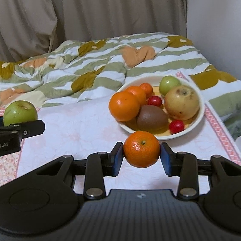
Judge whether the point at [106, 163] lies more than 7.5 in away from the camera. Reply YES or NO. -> NO
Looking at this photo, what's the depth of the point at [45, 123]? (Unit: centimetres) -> About 39.5 cm from the camera.
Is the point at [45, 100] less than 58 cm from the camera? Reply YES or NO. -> NO
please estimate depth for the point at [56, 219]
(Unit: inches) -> Approximately 1.7 in.
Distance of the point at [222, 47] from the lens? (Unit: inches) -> That's 30.6 in.
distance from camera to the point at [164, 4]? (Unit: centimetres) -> The point at [164, 4] sits about 110.4 cm away.
